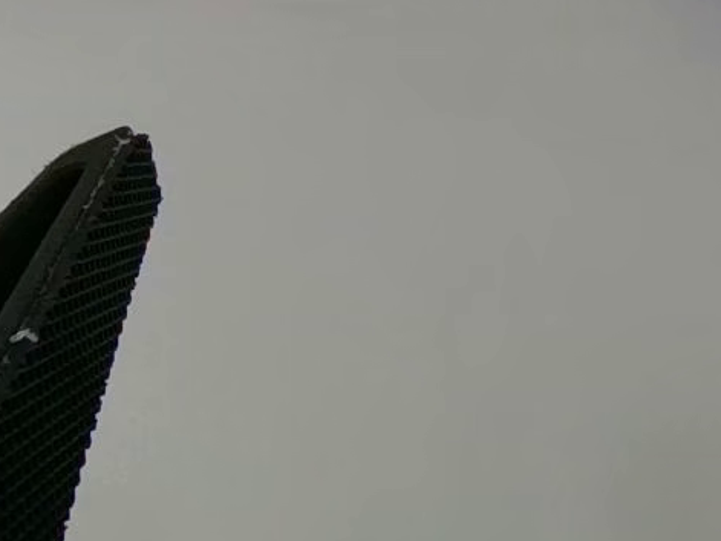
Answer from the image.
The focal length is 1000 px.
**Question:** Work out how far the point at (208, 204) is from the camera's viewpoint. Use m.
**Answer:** roughly 0.336 m

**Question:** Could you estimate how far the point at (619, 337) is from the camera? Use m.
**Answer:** roughly 0.286 m

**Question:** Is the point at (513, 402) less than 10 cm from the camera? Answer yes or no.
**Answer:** no

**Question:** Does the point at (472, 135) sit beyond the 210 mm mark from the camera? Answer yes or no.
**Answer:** yes

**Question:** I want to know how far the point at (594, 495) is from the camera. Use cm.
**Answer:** roughly 24.8 cm

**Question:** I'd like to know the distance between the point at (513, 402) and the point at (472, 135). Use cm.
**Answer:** roughly 12.3 cm

